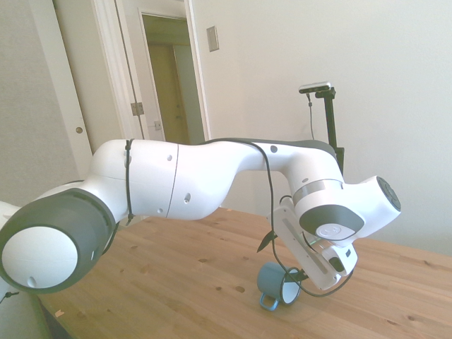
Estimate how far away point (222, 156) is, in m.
0.403
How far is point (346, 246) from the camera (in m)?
0.526
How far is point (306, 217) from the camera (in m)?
0.444
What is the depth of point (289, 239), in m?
0.615
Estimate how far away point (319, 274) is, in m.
0.586
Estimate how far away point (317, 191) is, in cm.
44.6
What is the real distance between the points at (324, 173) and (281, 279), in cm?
33.3
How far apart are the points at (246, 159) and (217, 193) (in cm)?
10.8
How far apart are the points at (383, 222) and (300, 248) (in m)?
0.190
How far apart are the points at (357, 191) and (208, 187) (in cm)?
24.8
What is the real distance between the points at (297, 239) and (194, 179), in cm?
33.8
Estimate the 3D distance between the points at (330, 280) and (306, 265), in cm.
5.5
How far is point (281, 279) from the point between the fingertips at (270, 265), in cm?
4.2
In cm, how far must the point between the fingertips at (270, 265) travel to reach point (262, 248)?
5.1
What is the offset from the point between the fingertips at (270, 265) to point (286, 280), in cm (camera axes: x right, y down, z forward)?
3.2, 2.4, -3.7
